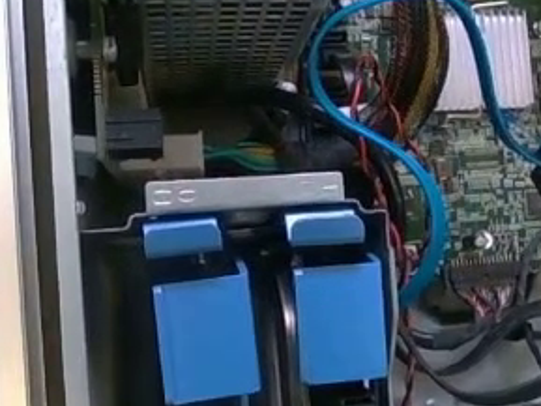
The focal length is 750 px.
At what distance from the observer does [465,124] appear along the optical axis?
0.314 meters

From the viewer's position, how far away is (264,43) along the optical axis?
236 mm

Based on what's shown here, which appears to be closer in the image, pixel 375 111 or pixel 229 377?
pixel 229 377

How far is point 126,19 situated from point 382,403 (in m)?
0.113

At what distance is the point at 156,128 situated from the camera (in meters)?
0.188

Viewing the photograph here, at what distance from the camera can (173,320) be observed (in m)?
0.158

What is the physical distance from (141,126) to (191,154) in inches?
1.28

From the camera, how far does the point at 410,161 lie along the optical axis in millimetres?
206

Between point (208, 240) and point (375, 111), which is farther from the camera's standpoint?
point (375, 111)

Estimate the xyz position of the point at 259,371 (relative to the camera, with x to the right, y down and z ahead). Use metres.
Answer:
(-0.003, 0.039, 0.172)

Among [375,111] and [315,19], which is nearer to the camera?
[315,19]

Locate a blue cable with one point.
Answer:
(424,174)

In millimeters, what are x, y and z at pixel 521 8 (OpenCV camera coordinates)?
(111, -86, 323)

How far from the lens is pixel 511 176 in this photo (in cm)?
31.5

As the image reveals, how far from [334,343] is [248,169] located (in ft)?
0.294

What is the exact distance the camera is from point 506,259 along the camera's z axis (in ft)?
1.020

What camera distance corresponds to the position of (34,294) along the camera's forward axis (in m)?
0.305

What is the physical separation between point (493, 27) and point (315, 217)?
7.40 inches
